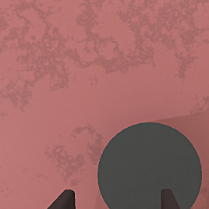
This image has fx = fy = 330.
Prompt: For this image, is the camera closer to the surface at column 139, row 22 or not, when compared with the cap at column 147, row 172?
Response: no

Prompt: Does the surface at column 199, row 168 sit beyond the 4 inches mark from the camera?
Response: yes

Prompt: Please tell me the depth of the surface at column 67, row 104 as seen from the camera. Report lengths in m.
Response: approximately 0.196 metres

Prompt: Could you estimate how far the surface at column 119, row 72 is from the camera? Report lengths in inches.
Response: approximately 7.6 inches

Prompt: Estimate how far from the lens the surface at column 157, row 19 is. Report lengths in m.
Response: approximately 0.191 metres

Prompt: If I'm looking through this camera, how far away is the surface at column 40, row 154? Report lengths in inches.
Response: approximately 7.7 inches

